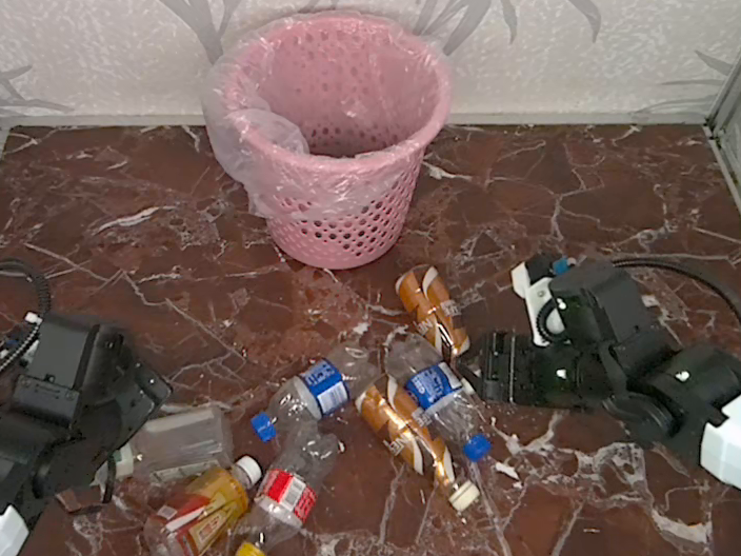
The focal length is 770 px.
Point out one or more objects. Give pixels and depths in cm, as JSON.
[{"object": "clear bottle blue cap", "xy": [321, 390], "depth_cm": 89.0}, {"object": "brown coffee bottle", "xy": [382, 403], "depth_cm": 87.3}]
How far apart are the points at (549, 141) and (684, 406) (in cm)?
71.2
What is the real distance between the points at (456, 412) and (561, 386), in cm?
25.8
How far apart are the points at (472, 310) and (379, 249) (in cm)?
14.6
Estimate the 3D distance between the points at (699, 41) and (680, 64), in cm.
4.8
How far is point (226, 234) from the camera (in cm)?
110.4
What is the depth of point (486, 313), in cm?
102.4
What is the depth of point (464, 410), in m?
0.924
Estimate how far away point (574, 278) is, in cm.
65.5
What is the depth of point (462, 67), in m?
1.218
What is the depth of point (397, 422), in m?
0.874
